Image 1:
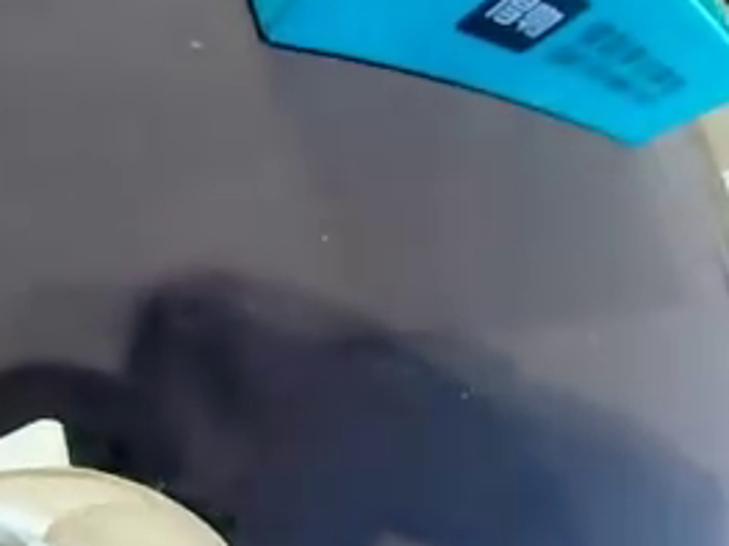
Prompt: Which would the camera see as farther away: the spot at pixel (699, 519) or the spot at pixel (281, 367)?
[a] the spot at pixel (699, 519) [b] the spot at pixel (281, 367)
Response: a

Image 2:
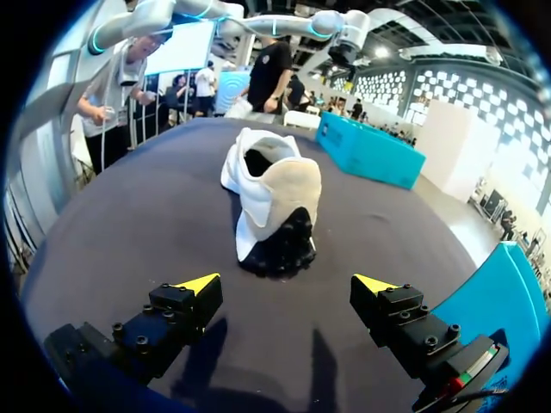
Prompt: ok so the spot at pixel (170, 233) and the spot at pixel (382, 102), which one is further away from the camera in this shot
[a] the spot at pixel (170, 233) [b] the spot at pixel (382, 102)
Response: b

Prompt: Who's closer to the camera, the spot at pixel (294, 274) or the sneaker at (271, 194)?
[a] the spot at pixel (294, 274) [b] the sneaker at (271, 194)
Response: b

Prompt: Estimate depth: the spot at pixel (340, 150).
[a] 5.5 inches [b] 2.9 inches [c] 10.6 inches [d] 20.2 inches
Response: d

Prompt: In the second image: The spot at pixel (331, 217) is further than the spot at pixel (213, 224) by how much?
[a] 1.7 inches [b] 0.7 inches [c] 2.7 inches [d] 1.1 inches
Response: c

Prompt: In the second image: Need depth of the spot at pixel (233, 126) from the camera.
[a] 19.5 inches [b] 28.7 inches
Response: b

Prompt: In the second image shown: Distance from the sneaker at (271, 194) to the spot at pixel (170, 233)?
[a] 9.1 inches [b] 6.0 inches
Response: b

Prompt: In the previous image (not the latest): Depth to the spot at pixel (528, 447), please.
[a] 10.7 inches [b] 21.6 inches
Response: a

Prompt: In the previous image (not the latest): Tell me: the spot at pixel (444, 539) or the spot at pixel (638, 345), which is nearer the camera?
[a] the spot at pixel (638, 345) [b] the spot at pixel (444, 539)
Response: b

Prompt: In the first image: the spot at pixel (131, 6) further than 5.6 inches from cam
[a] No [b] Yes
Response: b

